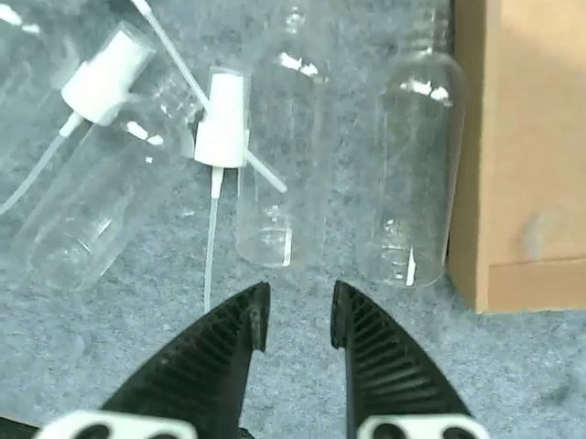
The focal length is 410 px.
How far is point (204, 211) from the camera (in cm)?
21.6
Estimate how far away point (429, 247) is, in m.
0.221
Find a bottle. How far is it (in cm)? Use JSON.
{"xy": [279, 224], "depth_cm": 21.8}
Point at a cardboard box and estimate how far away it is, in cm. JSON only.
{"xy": [517, 235], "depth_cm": 21.6}
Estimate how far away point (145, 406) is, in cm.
8.0
